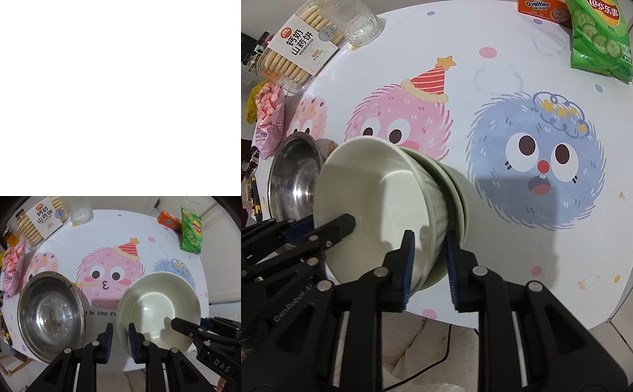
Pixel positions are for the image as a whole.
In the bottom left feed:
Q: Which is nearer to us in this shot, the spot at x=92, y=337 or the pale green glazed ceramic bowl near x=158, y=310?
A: the pale green glazed ceramic bowl near x=158, y=310
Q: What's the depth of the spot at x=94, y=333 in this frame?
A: about 18.5 centimeters
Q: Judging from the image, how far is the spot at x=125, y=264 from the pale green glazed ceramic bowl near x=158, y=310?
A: about 13.2 centimeters
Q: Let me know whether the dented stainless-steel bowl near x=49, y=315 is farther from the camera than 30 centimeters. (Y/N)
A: N
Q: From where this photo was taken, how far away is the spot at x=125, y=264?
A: about 20.9 centimeters
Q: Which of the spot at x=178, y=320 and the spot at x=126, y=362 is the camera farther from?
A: the spot at x=126, y=362
